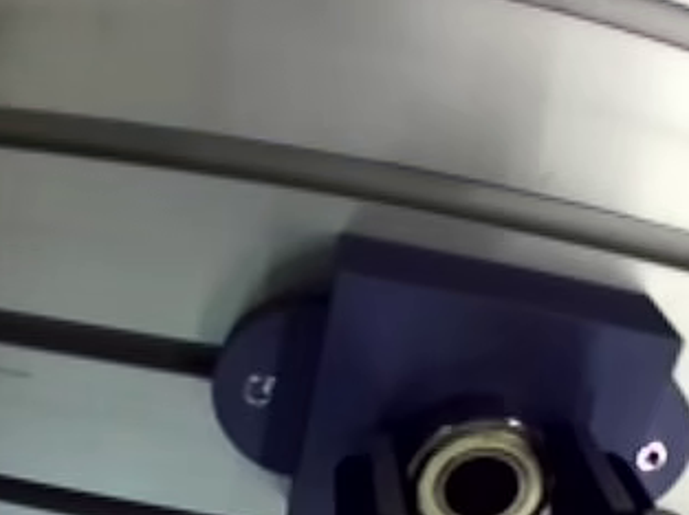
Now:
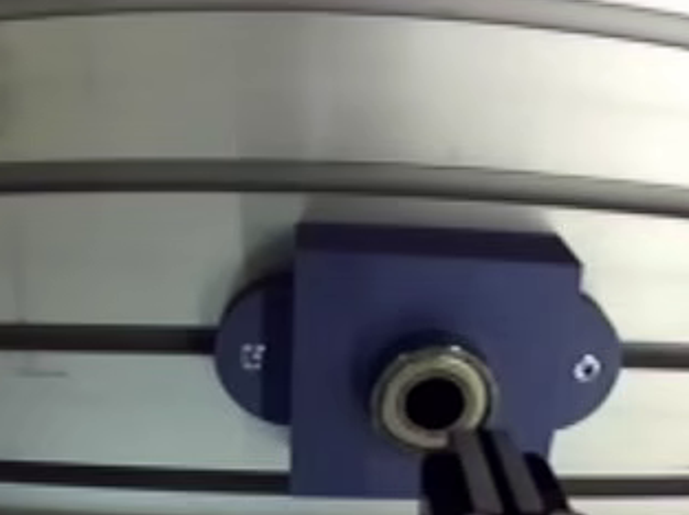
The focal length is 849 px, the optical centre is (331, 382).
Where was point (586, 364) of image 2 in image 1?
[651, 450]
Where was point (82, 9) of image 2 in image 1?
out of view
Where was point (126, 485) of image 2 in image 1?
[83, 513]
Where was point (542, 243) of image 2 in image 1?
[631, 302]
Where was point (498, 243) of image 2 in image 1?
[581, 296]
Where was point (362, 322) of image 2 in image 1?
[405, 370]
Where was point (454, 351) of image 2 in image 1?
[514, 425]
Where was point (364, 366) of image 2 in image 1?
[399, 421]
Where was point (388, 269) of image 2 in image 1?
[449, 310]
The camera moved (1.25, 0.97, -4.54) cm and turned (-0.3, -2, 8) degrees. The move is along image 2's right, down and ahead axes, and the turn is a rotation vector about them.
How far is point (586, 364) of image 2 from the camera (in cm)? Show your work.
Same point in image 1: (651, 450)
Lens distortion: too large to triangulate
Estimated depth ≈ 24.2 cm
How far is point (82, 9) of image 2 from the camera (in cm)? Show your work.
Same point in image 1: out of view, so can't triangulate
Estimated depth ≈ 20.5 cm
